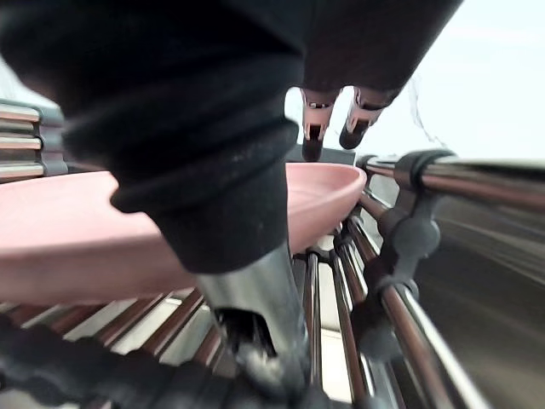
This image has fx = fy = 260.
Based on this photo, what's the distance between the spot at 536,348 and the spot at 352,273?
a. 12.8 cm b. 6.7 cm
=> a
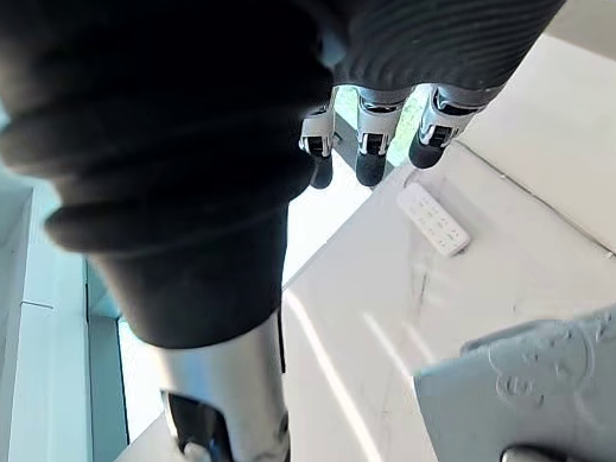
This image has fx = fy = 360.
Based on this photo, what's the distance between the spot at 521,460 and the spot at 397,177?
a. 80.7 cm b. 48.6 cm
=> a
